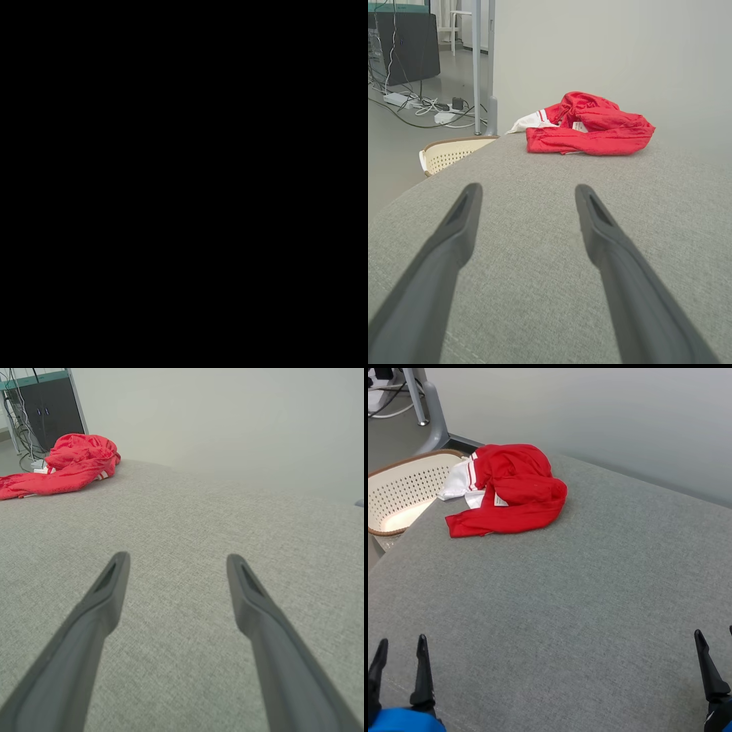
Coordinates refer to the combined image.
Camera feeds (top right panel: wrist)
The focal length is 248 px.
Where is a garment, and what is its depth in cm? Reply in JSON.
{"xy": [590, 132], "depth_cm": 40.0}
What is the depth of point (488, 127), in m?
1.11
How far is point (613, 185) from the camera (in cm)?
31.4
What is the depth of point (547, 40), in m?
0.80
